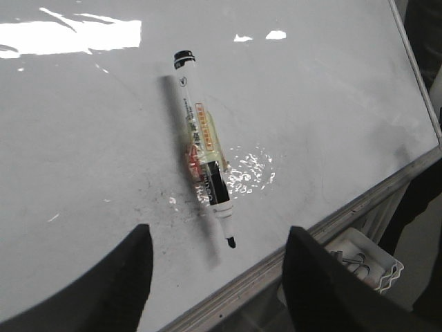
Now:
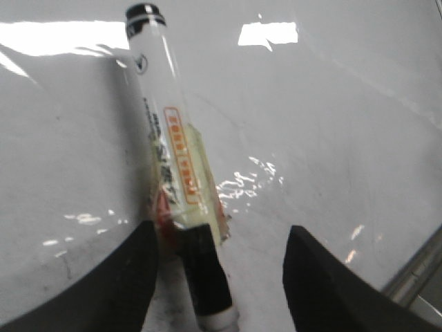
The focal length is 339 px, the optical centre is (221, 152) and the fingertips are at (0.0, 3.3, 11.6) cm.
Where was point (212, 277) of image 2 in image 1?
[219, 185]
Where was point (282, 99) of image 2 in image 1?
[261, 96]
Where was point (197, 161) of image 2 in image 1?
[211, 130]
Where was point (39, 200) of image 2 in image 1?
[135, 149]
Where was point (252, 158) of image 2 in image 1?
[242, 132]
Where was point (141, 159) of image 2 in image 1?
[180, 130]
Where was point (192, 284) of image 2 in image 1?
[209, 189]
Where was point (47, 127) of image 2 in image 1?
[136, 114]
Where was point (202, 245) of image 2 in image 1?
[214, 170]
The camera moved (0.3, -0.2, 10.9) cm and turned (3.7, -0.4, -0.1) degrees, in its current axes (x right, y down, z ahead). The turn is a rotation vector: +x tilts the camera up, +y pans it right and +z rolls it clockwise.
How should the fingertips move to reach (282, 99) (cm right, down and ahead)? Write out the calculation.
Match in image 1: (261, 96)
Lens distortion: small, but the parallax is too slight for a reliable depth
Depth ≈ 20.4 cm
Right of the camera = (x − centre x) × depth ÷ focal length = (282 − 221) × 20.4 ÷ 339 = 3.7 cm
Down from the camera = (y − centre y) × depth ÷ focal length = (99 − 152) × 20.4 ÷ 339 = -3.2 cm
Offset = (right, down, depth) − fingertips = (3.7, -3.2, 20.4) − (0.0, 3.3, 11.6) = (3.7, -6.5, 8.8) cm
If I closed now, would that point be between the fingertips? no
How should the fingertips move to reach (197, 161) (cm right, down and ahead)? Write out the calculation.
Match in image 1: (211, 130)
Lens distortion: small, but the parallax is too slight for a reliable depth
Depth ≈ 12.3 cm
Right of the camera = (x − centre x) × depth ÷ focal length = (197 − 221) × 12.3 ÷ 339 = -0.9 cm
Down from the camera = (y − centre y) × depth ÷ focal length = (161 − 152) × 12.3 ÷ 339 = 0.3 cm
Offset = (right, down, depth) − fingertips = (-0.9, 0.3, 12.3) − (0.0, 3.3, 11.6) = (-0.9, -3.0, 0.7) cm
If I closed now, would that point be between the fingertips? no
